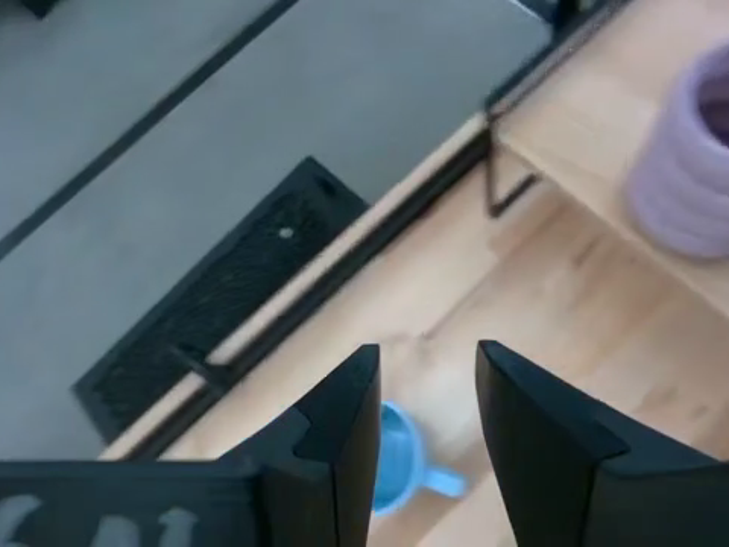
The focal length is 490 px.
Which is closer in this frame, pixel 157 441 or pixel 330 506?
pixel 330 506

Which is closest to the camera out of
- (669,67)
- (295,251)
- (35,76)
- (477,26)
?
(669,67)

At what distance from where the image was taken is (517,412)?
8.0 centimetres

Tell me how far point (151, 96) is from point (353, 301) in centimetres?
159.9

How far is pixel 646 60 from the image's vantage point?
345mm

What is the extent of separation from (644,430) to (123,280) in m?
1.675

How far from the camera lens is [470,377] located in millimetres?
456

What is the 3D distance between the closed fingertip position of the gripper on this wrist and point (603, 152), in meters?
0.290

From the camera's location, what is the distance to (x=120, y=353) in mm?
847

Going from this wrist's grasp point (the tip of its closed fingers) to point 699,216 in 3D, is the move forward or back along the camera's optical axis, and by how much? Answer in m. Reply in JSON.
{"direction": "forward", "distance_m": 0.151}

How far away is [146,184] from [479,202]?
1.424 metres

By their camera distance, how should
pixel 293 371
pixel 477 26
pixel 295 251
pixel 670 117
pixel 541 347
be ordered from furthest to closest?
pixel 477 26
pixel 295 251
pixel 293 371
pixel 541 347
pixel 670 117

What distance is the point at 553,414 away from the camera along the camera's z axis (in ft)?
0.228

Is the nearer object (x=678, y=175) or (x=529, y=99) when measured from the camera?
(x=678, y=175)

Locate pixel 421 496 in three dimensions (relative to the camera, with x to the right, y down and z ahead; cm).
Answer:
(5.1, 19.8, 43.2)

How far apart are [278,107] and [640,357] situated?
146.6cm

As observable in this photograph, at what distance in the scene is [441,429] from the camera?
17.59 inches

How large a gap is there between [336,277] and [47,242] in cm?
154.0

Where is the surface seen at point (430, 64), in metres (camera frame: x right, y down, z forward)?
(0.213, -0.671, 1.576)

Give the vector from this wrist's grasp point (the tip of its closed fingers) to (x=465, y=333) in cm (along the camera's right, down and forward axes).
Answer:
(8.4, 3.8, 36.1)

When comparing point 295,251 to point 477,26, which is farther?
point 477,26

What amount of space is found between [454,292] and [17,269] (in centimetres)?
169.5

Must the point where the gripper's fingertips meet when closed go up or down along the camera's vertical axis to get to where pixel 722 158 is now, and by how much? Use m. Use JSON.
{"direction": "up", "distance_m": 0.073}

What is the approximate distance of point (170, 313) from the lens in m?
0.850

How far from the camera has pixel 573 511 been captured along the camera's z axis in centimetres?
6.2

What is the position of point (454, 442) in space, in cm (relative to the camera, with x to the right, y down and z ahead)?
(8.2, 15.3, 44.0)

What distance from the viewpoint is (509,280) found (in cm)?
47.8
